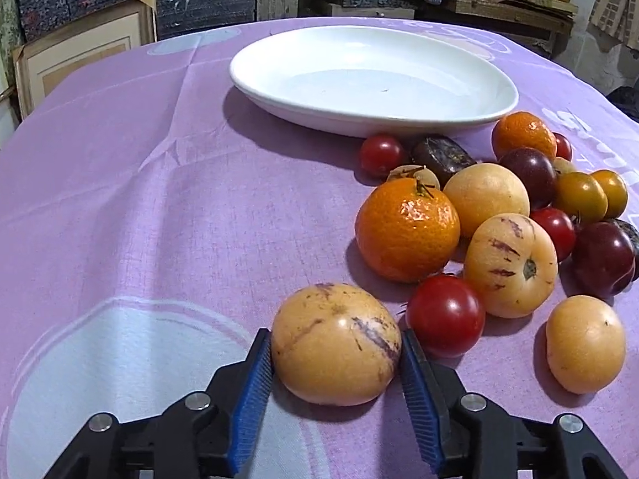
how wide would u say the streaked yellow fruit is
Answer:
4.2 centimeters.
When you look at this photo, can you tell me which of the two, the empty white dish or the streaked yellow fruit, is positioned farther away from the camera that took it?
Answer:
The empty white dish.
